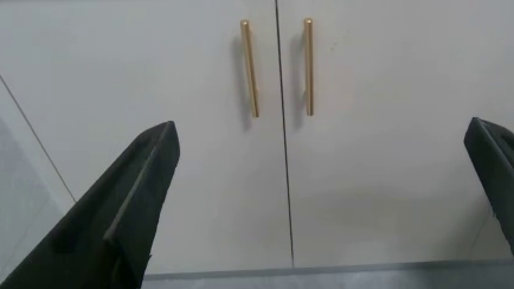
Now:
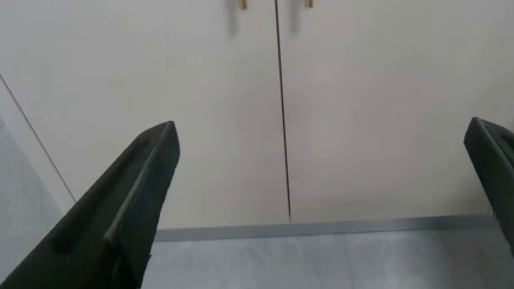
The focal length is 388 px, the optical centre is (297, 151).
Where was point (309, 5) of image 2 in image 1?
[310, 113]
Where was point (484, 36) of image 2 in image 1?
[458, 128]
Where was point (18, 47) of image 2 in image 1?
[64, 141]
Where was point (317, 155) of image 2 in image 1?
[317, 216]
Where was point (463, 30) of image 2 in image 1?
[440, 124]
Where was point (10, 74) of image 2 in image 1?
[56, 160]
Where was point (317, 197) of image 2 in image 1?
[317, 247]
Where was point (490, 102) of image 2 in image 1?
[466, 175]
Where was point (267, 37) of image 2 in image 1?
[274, 131]
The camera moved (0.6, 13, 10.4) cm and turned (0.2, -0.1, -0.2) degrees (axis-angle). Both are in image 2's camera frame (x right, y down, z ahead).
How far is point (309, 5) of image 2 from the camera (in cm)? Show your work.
Same point in image 1: (310, 113)
Lens distortion: small
Corrected for the turn = (310, 113) rotated by (-0.2, 0.1, 0.2) degrees = (311, 114)
Disparity in y = 114 - 5 = 109 px
Pixels from centre = 114 - 151 = -37 px
Depth = (focal length * move down - pixels from centre * move ahead) / disparity = (388 * 13 - (-37) * 10.4) / 109 = (5044 - (-384.8)) / 109 = 5428.8 / 109 = 49.8 cm
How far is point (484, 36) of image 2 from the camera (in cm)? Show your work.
Same point in image 1: (458, 128)
Lens distortion: small
Corrected for the turn = (458, 128) rotated by (-0.2, 0.1, 0.2) degrees = (459, 130)
Disparity in y = 130 - 36 = 94 px
Pixels from centre = 130 - 151 = -21 px
Depth = (focal length * move down - pixels from centre * move ahead) / disparity = (388 * 13 - (-21) * 10.4) / 94 = (5044 - (-218.4)) / 94 = 5262.4 / 94 = 56.0 cm
